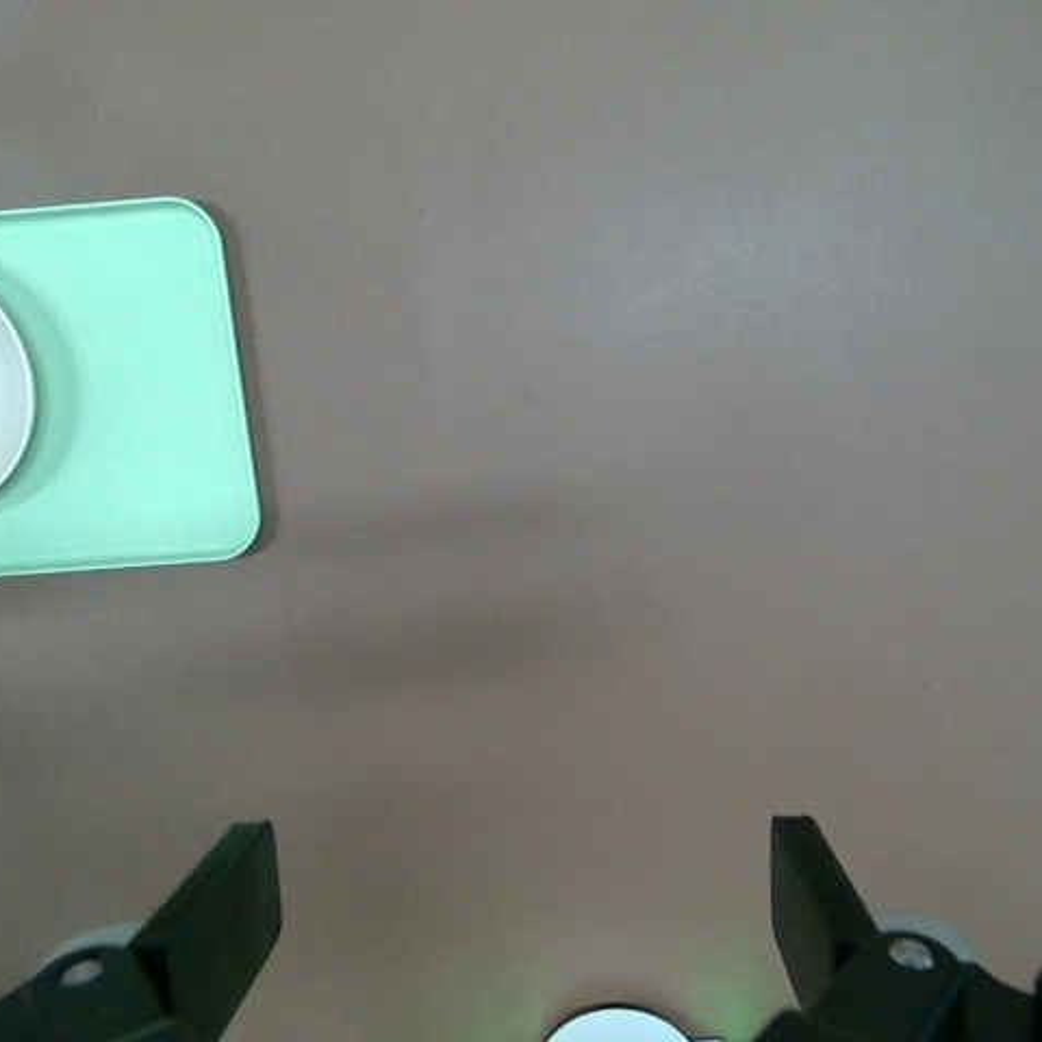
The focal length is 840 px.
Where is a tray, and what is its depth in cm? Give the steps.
Location: (133, 476)
Edges: (47, 210), (72, 569)
Apparent size = √((72 − 47)² + (569 − 210)²) = 360 px
Actual size ≈ 26.6 cm
Distance = focal length × actual size / apparent size = 840 × 26.6 / 360 = 62.1 cm
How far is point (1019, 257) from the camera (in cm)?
59.9
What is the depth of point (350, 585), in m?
0.65
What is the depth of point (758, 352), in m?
0.61
